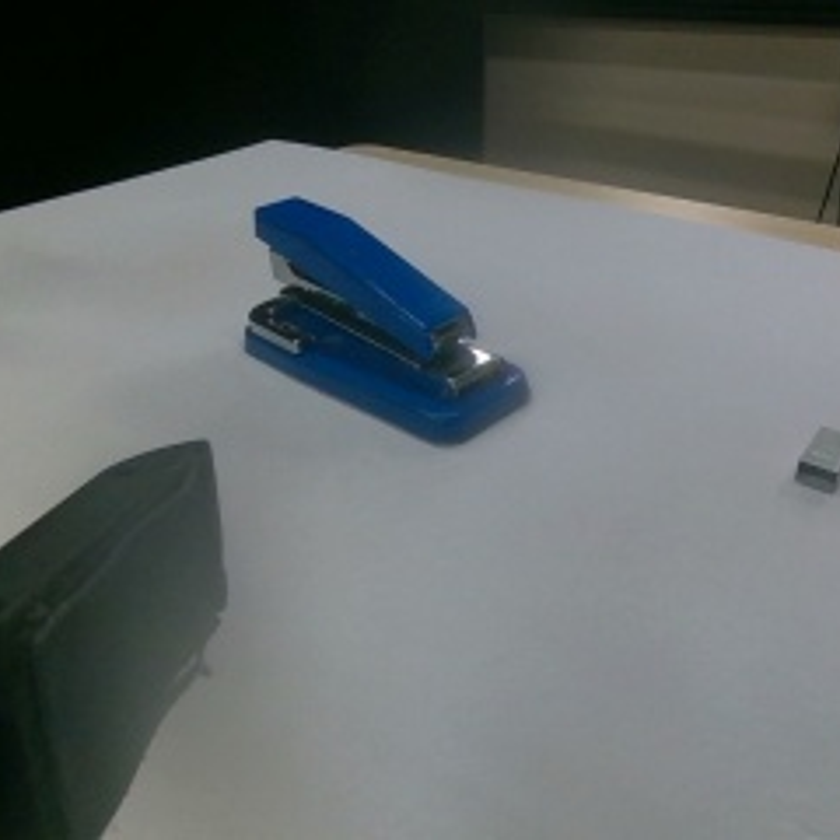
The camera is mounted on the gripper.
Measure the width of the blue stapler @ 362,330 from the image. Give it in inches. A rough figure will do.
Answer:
It measures about 2 inches.
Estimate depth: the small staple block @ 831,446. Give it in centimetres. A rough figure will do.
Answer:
About 25 centimetres.
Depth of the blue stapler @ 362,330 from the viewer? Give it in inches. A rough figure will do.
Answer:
It's roughly 12 inches from the lens.
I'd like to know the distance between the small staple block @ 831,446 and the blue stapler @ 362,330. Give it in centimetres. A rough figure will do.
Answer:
Estimated: 18 centimetres.
